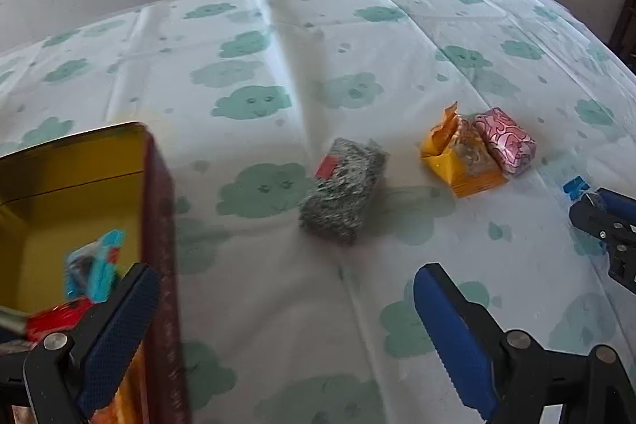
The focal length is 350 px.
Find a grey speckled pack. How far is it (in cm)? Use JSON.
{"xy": [343, 188], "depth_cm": 19.6}
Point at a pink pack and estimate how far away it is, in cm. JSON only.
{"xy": [506, 140], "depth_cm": 21.7}
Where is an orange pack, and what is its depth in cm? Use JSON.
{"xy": [461, 154], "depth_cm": 20.7}
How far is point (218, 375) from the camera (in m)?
0.157
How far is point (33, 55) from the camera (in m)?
0.406
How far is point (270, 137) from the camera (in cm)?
26.3
